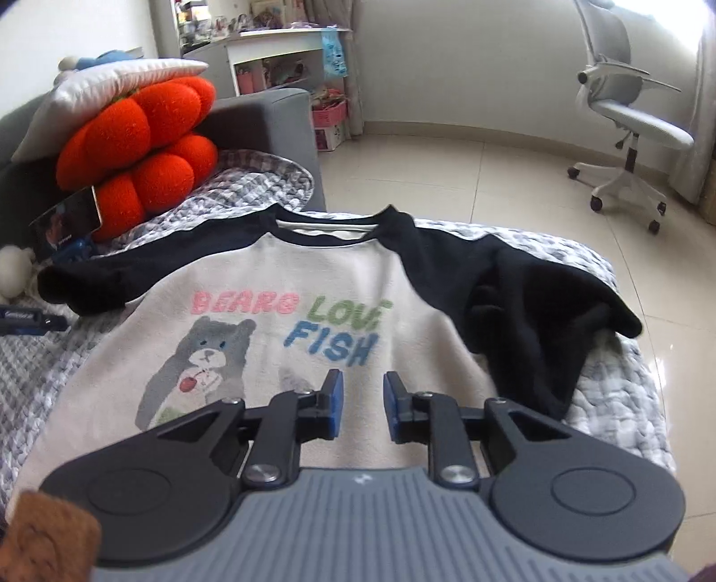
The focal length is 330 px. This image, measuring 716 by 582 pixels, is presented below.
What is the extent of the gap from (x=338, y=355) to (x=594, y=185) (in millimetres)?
1719

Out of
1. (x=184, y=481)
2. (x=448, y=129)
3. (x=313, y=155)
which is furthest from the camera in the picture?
(x=448, y=129)

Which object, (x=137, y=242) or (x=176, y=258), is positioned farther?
(x=137, y=242)

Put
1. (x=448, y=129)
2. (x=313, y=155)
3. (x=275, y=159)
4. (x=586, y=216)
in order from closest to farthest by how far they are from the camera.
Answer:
(x=275, y=159) < (x=313, y=155) < (x=586, y=216) < (x=448, y=129)

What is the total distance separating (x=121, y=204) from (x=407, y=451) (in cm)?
56.2

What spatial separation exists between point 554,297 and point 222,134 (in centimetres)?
69.8

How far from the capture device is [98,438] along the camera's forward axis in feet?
0.631

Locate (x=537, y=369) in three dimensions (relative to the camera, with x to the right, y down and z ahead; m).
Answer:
(0.108, 0.044, 0.178)

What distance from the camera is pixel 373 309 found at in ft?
0.868

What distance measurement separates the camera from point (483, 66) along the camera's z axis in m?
1.461

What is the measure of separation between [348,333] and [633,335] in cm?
24.6

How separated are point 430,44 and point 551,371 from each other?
78.81 inches

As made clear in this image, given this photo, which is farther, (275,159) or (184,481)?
(275,159)

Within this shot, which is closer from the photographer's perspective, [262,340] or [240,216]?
[262,340]

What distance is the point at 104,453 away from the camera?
5.2 centimetres

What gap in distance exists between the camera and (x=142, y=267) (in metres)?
0.314

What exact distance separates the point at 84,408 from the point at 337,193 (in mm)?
1323

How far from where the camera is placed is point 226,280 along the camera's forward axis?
320 mm

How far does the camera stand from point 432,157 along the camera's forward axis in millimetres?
1616

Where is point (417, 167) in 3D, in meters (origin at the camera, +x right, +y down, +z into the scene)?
(0.285, -0.640, 1.533)

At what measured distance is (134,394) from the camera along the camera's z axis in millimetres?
226

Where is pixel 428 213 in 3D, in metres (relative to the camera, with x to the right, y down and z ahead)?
(0.257, -0.312, 1.196)

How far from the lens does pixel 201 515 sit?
0.139ft
